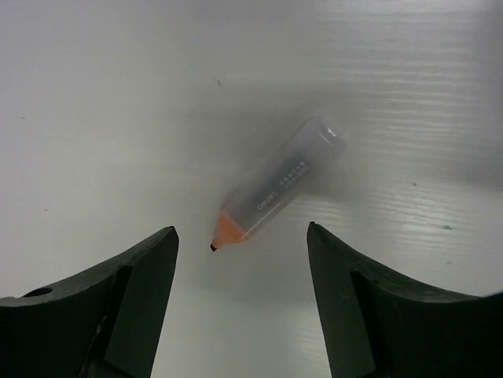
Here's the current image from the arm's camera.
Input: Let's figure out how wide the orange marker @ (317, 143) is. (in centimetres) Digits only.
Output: 2.4
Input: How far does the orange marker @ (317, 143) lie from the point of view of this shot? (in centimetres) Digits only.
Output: 15.7
